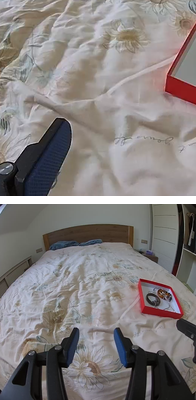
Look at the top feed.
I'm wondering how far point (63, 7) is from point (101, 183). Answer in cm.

40.2cm

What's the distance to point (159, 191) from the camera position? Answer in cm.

23.7cm

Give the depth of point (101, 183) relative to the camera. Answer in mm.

263mm

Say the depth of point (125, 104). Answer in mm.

327mm

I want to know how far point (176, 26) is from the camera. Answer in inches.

16.0in

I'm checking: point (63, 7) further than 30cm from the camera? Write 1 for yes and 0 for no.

1

